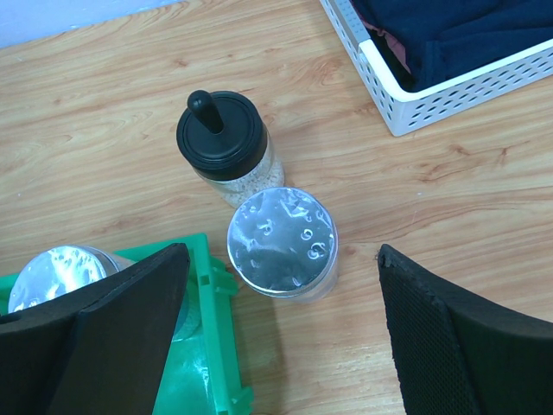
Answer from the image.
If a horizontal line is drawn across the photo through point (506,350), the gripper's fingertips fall above it.
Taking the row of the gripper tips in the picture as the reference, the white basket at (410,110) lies above it.
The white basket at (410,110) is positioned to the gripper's right.
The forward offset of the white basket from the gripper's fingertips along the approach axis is 0.172 m.
